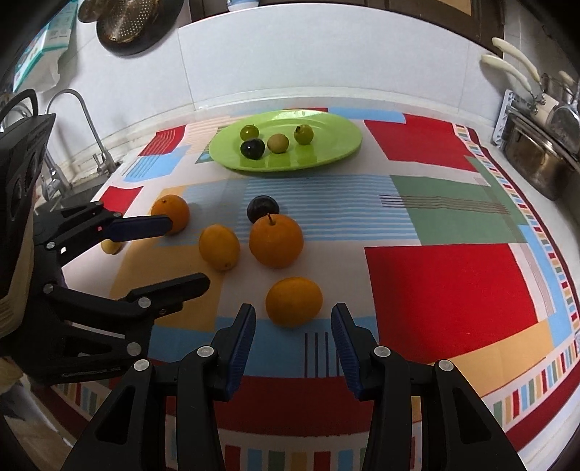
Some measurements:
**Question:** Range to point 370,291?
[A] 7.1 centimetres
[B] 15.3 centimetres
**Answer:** B

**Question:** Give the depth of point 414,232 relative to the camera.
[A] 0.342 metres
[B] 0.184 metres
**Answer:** B

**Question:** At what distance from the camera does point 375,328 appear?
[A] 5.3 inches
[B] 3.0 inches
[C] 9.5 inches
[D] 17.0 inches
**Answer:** A

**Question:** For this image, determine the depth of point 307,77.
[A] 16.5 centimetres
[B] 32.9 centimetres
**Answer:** B

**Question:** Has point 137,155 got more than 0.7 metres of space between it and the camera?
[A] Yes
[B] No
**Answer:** B

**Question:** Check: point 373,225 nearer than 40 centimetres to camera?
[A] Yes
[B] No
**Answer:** A

